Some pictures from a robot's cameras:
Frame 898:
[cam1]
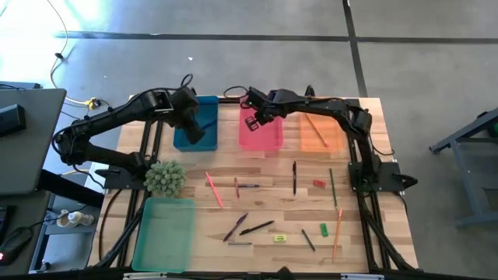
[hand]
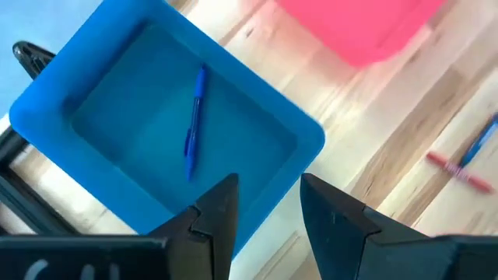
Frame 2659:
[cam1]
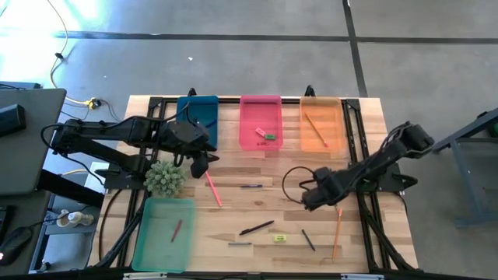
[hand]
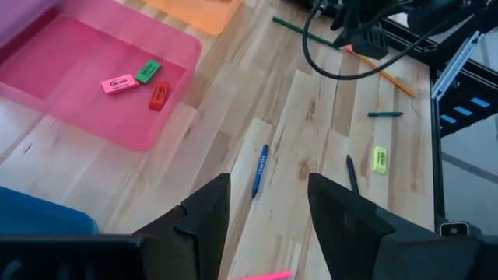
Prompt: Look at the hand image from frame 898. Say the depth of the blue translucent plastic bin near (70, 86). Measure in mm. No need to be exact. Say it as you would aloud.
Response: Two hundred seventy-seven millimetres.

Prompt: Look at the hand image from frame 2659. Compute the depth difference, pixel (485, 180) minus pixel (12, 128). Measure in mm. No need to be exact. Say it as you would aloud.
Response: One thousand three hundred seventy-two millimetres.

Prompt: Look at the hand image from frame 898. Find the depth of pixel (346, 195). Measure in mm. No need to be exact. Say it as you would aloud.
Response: Eighty-four millimetres.

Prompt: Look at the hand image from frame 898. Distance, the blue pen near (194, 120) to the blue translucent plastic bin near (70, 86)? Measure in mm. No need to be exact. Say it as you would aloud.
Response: One hundred forty-one millimetres.

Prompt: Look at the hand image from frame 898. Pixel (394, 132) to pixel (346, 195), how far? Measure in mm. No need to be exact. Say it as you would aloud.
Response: Two hundred sixty-four millimetres.

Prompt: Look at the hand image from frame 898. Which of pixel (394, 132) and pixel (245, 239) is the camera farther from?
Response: Pixel (394, 132).

